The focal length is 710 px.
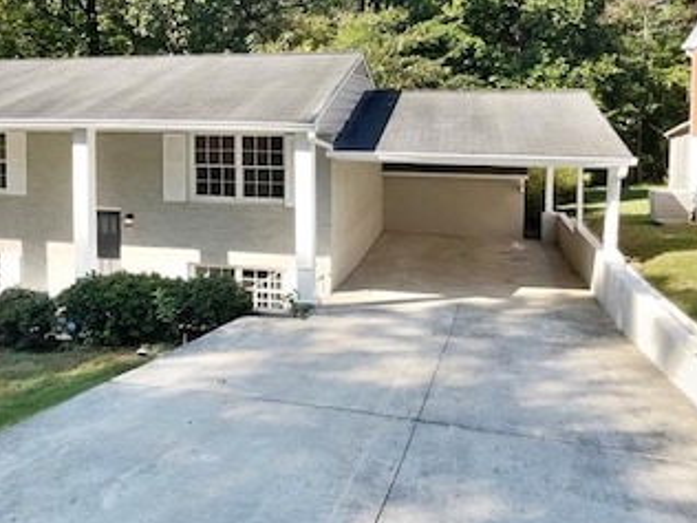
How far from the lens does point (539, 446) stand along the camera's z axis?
5.72 metres

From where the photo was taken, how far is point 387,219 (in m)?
18.2

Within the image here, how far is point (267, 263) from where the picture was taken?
11.9 meters

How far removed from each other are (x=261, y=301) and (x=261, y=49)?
1469 centimetres

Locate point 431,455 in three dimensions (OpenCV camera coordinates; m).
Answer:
(0.60, 1.43, 5.46)

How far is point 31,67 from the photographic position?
595 inches

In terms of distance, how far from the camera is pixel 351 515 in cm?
452

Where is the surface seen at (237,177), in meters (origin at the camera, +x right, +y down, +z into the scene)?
(-1.91, -1.44, 11.96)

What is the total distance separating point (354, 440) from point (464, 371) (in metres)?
2.23

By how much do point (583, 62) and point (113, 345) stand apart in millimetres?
18656

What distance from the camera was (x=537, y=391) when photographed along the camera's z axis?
23.1ft

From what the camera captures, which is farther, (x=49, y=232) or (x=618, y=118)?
(x=618, y=118)

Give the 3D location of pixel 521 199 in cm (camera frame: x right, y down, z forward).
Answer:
(424, -156, 1773)

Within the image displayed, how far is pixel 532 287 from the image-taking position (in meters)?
12.2

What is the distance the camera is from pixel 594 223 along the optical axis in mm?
18244

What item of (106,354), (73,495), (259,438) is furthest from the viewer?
(106,354)

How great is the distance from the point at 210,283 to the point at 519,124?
19.3 ft

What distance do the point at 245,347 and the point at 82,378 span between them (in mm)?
1835

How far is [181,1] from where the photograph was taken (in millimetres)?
21228

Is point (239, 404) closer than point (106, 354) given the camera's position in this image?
Yes

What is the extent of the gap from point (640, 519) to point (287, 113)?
727cm

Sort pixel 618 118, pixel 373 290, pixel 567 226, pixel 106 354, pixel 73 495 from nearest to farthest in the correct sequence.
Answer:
pixel 73 495
pixel 106 354
pixel 373 290
pixel 567 226
pixel 618 118

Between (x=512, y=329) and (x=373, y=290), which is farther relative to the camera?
(x=373, y=290)
